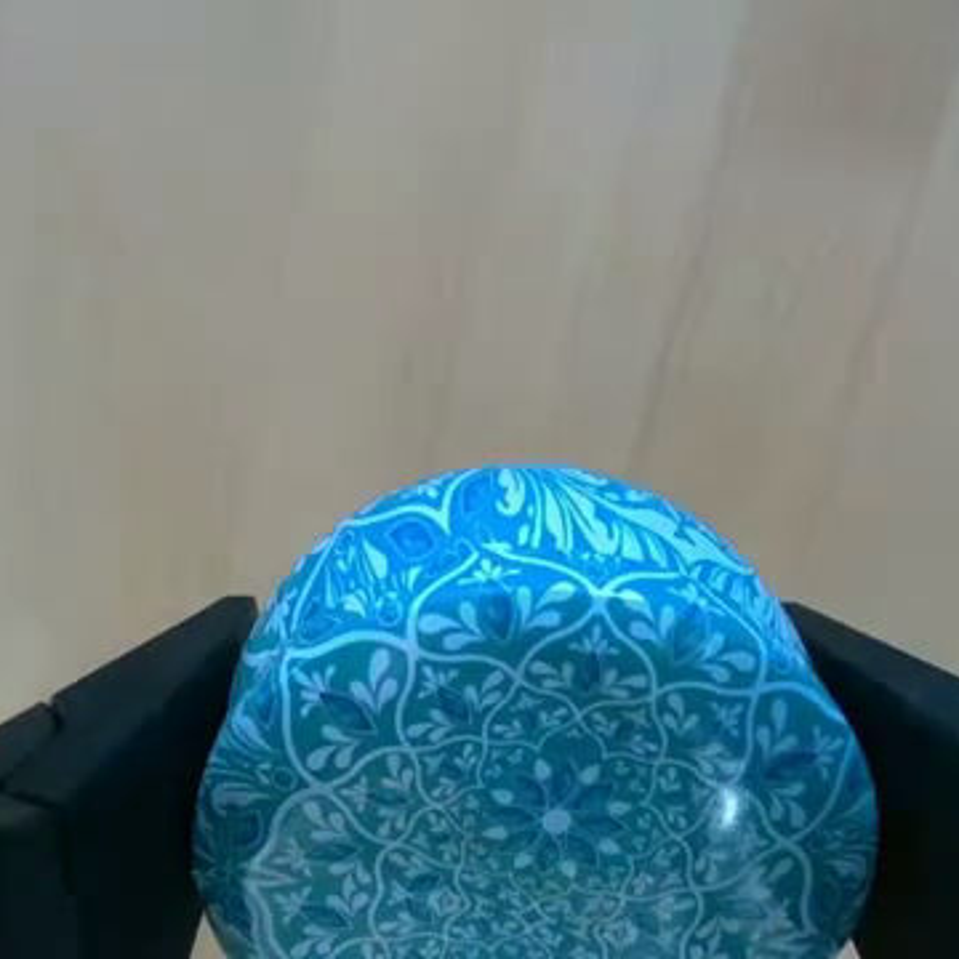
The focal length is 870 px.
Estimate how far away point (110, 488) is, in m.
0.23
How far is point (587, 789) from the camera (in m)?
0.07
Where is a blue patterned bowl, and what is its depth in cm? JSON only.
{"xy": [539, 771], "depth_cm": 7.4}
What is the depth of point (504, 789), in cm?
7.5
